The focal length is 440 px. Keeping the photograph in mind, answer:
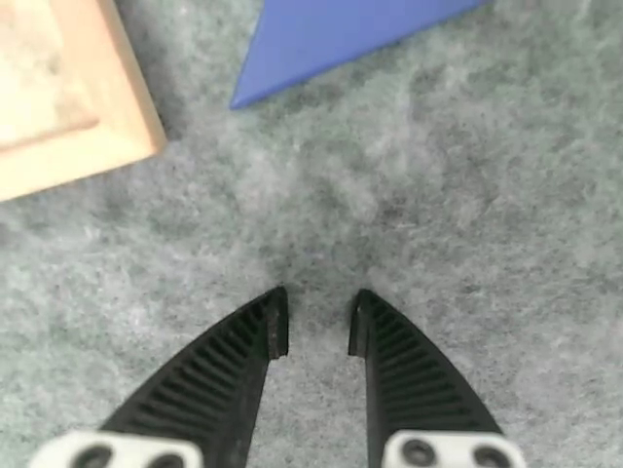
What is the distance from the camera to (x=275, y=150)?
0.108 metres

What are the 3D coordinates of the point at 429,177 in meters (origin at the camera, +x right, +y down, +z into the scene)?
(0.027, -0.014, 0.110)

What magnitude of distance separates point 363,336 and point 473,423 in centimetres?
3.6

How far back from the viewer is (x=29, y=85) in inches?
3.92

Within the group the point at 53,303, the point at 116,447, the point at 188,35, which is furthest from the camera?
the point at 53,303

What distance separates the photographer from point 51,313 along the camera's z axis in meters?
0.122

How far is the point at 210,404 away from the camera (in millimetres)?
85

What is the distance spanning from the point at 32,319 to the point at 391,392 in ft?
0.330

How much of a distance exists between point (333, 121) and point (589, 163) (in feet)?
0.212

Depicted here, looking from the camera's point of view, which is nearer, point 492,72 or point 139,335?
point 492,72

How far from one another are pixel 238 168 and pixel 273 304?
35 mm

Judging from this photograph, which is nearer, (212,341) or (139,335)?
(212,341)

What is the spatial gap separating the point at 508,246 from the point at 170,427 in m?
0.091

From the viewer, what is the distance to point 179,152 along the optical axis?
0.354 ft

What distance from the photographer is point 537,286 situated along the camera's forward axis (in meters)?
0.121

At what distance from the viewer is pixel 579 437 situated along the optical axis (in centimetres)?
13.9

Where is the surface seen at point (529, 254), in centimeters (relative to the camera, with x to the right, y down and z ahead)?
(5.6, 0.5, 11.8)

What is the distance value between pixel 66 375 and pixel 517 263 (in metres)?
0.132

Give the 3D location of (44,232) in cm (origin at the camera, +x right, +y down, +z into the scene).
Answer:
(-7.1, 0.0, 11.4)

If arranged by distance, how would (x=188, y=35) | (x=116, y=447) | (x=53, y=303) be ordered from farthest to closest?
(x=53, y=303), (x=188, y=35), (x=116, y=447)

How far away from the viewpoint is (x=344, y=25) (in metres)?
0.090

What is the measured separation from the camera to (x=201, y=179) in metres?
0.110
